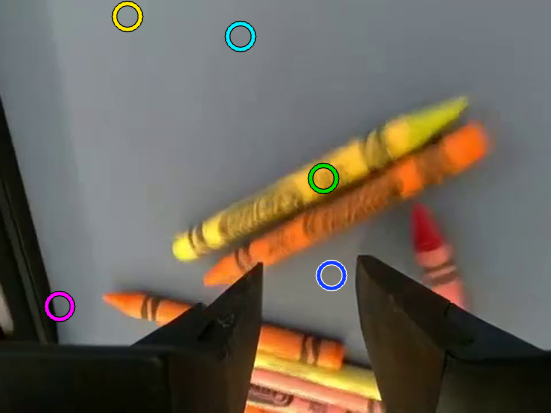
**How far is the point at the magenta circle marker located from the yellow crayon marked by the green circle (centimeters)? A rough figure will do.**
Approximately 14 cm

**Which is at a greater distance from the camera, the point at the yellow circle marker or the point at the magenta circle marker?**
The point at the magenta circle marker

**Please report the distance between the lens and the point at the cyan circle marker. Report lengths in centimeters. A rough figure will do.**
Approximately 10 cm

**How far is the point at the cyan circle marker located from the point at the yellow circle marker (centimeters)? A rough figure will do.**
Approximately 3 cm

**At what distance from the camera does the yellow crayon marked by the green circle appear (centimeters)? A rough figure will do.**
Approximately 10 cm

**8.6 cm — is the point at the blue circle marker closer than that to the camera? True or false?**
False

